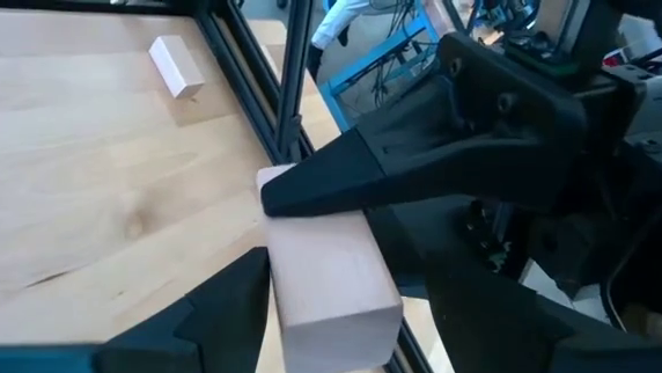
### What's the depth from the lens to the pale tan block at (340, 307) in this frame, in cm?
8.9 cm

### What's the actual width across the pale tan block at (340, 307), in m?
0.029 m

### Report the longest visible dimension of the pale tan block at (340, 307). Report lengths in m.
0.043 m

